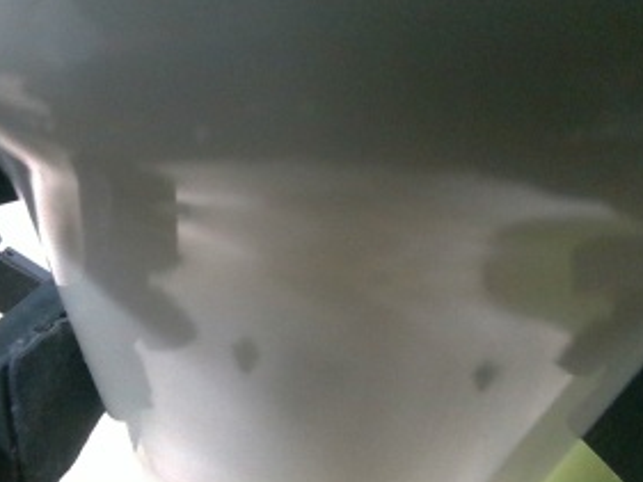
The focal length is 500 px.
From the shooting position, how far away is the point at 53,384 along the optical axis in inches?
2.64

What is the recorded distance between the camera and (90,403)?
0.251 feet

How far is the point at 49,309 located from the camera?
72 millimetres

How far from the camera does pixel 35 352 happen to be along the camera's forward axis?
0.207 feet

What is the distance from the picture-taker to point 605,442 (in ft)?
0.254

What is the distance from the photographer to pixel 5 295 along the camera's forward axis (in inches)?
7.13

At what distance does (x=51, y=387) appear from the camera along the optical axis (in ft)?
0.219

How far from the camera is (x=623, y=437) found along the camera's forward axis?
7.5 cm
